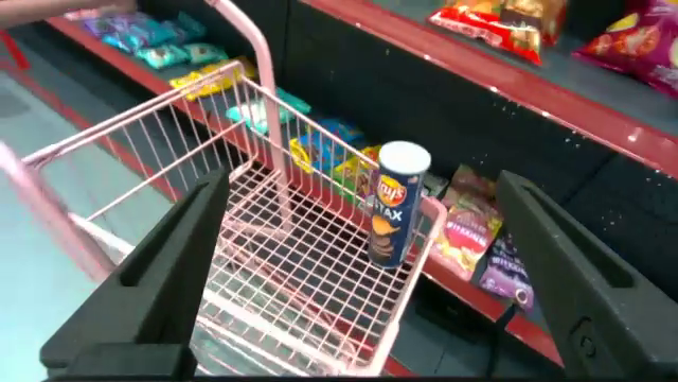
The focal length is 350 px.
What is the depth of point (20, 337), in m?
1.002
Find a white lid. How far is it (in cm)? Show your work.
Position in the image: (404, 155)
Edges: (379, 158), (430, 158)
Size in the image = 430 - 379 = 51 px
Actual size ~ 6.8 cm
Depth = focal length * actual size / size in the image = 350 * 6.8 / 51 = 46.7 cm
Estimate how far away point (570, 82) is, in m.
0.452
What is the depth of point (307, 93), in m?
1.049
